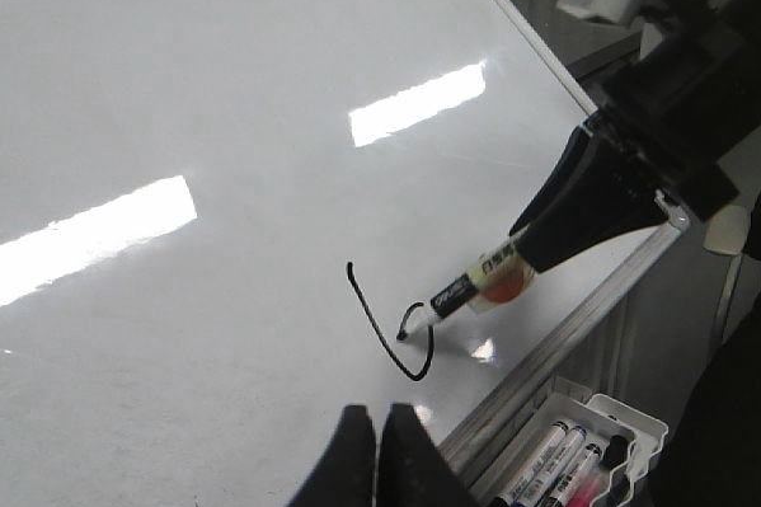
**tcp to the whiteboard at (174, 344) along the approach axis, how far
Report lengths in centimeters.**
The gripper's remaining advance to be level with the whiteboard at (174, 344) is 17.6 centimeters.

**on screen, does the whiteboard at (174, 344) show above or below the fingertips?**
In the picture, the whiteboard at (174, 344) is above the fingertips.

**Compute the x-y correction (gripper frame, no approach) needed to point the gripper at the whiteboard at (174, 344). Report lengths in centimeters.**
The alignment correction needed for the whiteboard at (174, 344) in the gripper's own frame is 9.5 centimeters left and 6.8 centimeters down.

